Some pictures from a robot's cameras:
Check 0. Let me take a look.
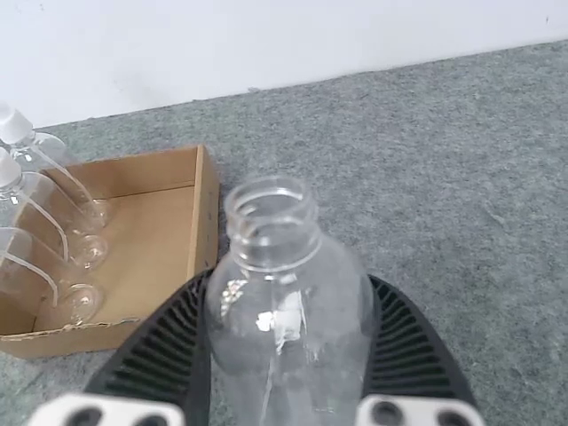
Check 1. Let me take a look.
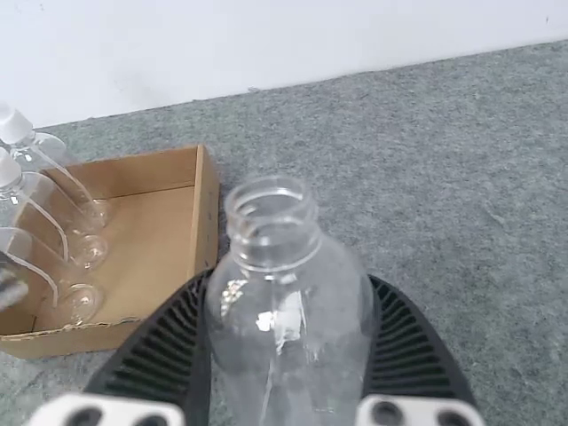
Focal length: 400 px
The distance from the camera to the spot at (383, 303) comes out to 11.6cm.
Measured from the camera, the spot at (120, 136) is 49.3cm away.
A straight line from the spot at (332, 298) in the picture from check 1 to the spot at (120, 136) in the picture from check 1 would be 46.1cm long.
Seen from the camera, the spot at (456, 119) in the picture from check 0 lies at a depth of 42.9cm.
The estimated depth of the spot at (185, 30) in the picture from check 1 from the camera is 44.2cm.
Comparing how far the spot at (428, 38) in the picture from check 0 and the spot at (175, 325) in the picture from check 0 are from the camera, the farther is the spot at (428, 38) in the picture from check 0.
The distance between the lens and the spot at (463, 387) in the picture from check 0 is 8.4cm.
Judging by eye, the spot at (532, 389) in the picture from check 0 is 25.9cm from the camera.
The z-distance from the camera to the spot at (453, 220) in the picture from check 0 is 34.9cm.
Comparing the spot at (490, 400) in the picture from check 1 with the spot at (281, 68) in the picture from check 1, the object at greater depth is the spot at (281, 68) in the picture from check 1.
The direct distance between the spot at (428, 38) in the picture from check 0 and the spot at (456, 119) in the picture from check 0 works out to 10.0cm.
